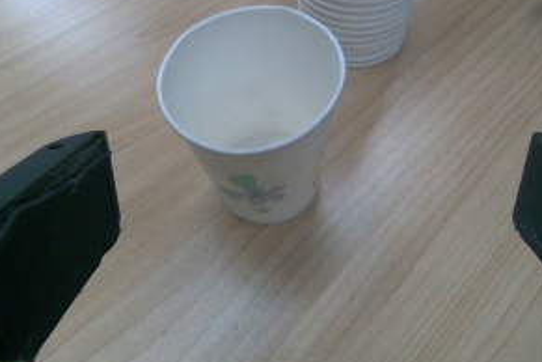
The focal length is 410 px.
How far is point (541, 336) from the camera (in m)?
0.17
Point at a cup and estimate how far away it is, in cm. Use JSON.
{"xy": [250, 81], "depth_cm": 19.8}
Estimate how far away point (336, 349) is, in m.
0.17
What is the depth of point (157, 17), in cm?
29.7
